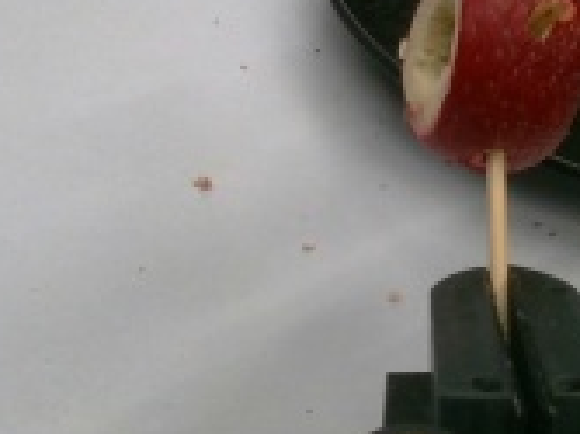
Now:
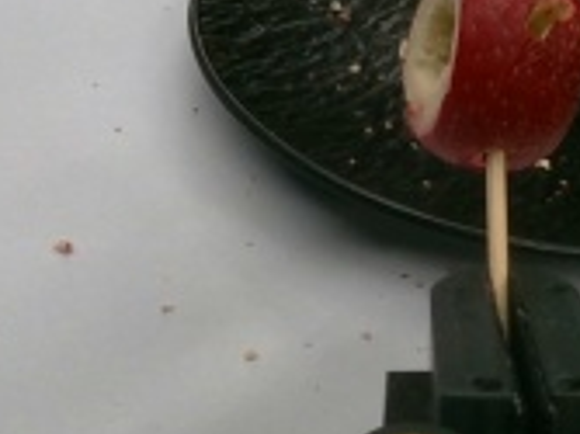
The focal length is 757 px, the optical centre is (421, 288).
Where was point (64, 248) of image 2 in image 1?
[203, 184]
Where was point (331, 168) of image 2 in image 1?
hidden
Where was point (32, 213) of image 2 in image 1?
[168, 148]
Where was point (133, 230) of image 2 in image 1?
[267, 169]
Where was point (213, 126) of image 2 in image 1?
[336, 67]
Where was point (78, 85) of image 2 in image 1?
[199, 21]
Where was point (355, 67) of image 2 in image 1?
hidden
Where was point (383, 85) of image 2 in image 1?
hidden
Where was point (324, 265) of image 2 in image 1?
[457, 211]
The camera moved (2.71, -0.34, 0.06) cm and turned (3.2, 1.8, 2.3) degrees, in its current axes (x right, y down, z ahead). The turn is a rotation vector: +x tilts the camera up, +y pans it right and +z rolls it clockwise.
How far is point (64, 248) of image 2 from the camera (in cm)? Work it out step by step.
In image 1: (203, 184)
Lens distortion: small
Without the rotation = (203, 184) rotated by (-3.2, -1.8, -2.3) degrees = (175, 235)
Parallax in x = 175 - 64 = 111 px
Pixels from centre = 175 - 421 = -246 px
Depth = (focal length * move right - pixels from centre * move ahead) / parallax = (757 * 2.71 - (-246) * 0.06) / 111 = (2051.47 - (-14.76)) / 111 = 2066.23 / 111 = 18.6 cm
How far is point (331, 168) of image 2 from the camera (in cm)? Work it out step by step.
In image 1: hidden, so can't triangulate
Depth by eye ~ 18.3 cm
